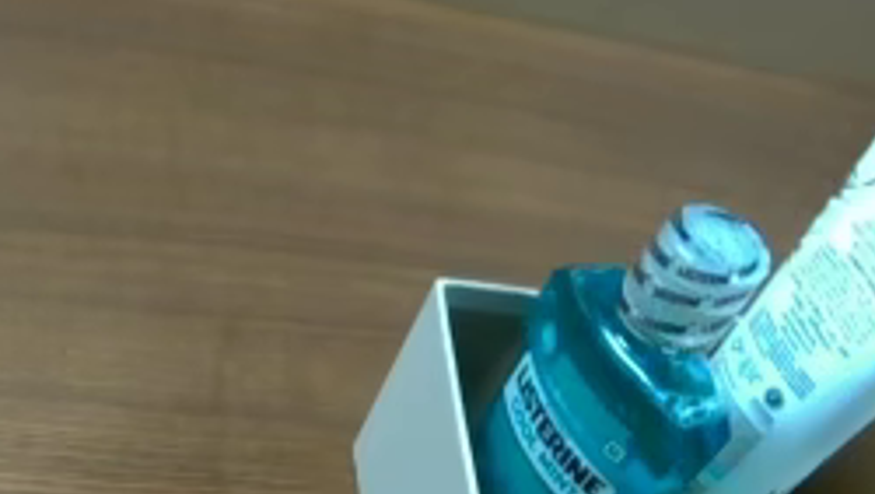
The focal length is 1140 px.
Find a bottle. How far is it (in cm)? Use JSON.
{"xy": [607, 429], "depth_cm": 34.6}
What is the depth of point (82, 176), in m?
0.523
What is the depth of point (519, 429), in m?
0.387
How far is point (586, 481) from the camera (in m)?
0.365
